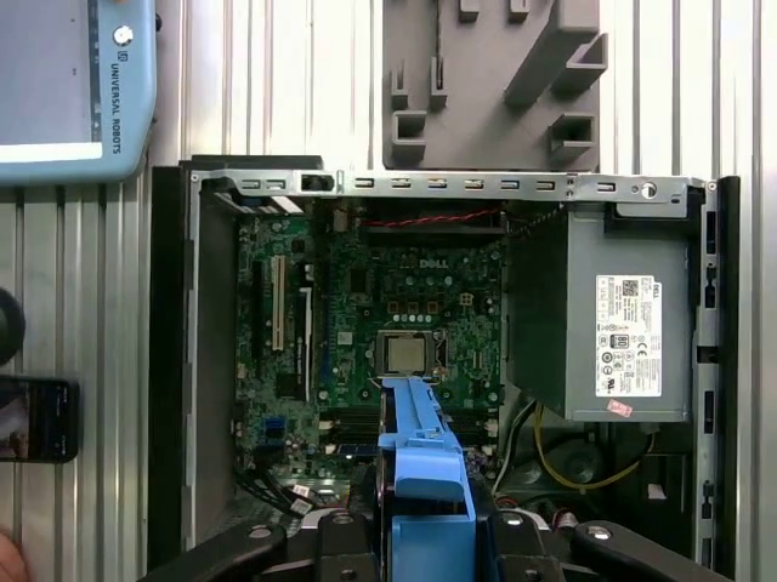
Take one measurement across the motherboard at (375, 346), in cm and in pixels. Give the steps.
Physical span ≈ 24.2 cm
Endpoints: (237, 343), (499, 349)
Span in pixels = √((499 − 237)² + (349 − 343)²) = 262 px
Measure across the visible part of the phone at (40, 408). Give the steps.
Physical span ≈ 7.8 cm
Endpoints: (40, 378), (40, 461)
Span in pixels = 461 − 378 = 83 px
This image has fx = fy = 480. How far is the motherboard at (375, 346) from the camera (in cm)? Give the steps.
Distance = focal length × physical span / span in pixels = 480 × 24.2 / 262 = 44.3 cm
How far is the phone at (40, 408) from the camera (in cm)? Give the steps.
Distance = focal length × physical span / span in pixels = 480 × 7.8 / 83 = 45.1 cm
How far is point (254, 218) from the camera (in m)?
0.443
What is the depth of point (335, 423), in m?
0.434
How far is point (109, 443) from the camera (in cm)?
45.9
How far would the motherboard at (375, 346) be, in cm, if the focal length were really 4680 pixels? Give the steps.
Distance = focal length × physical span / span in pixels = 4680 × 24.2 / 262 = 432.3 cm
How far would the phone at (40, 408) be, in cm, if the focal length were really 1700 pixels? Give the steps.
Distance = focal length × physical span / span in pixels = 1700 × 7.8 / 83 = 159.8 cm
